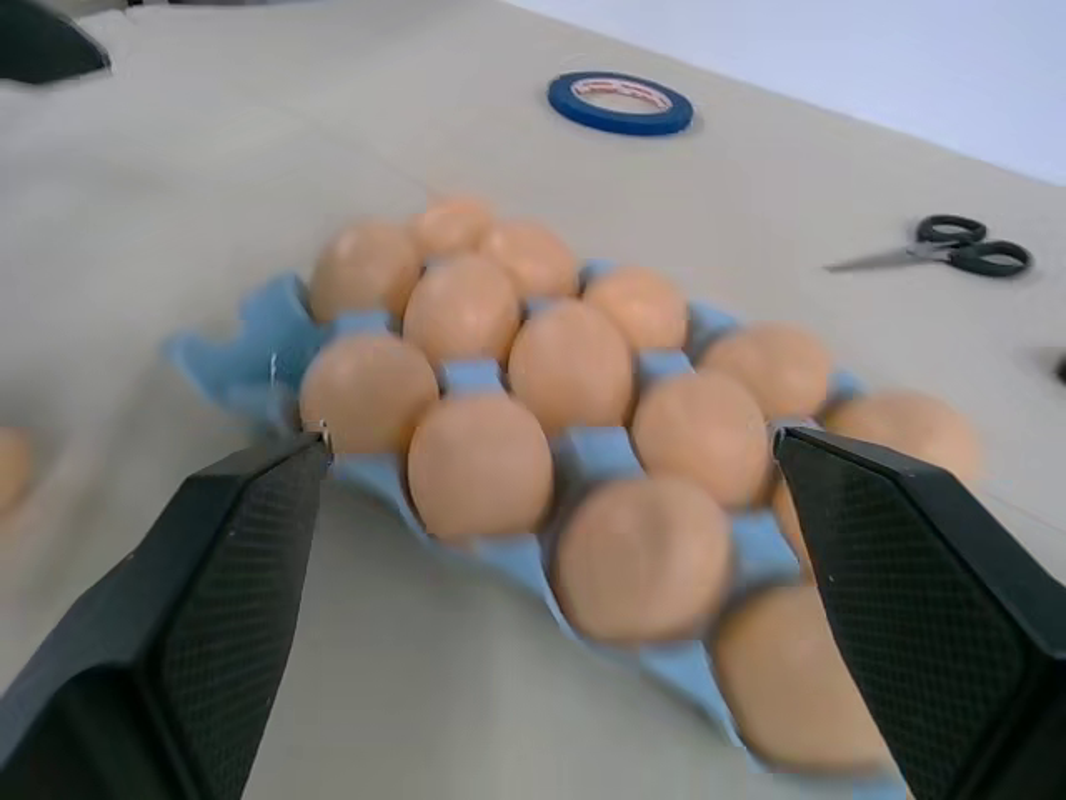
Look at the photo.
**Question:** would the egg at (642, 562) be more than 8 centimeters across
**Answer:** No

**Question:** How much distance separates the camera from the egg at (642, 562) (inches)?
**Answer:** 6.3 inches

